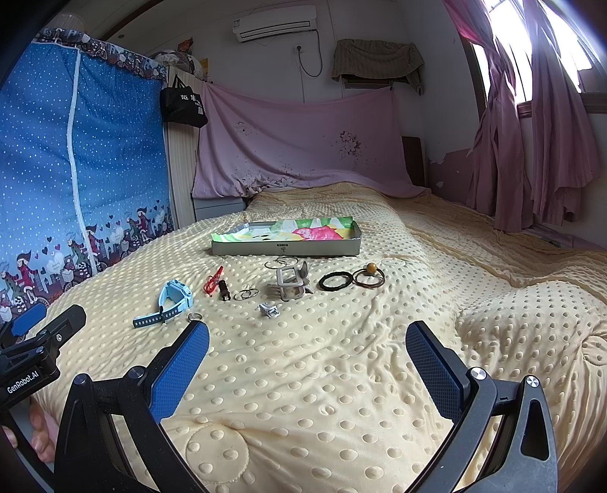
proximity winner the shallow grey tray at (285, 248) vs the light blue watch at (173, 300) = light blue watch
camera-nearest of point (296, 87) and the amber bead at (370, 271) = amber bead at (370, 271)
farther from lens, point (208, 142) or point (206, 244) = point (208, 142)
3D dist the light blue watch at (173, 300) to the amber bead at (370, 271) (inches) = 13.4
closer to viewer point (423, 357) vs point (458, 159) = point (423, 357)
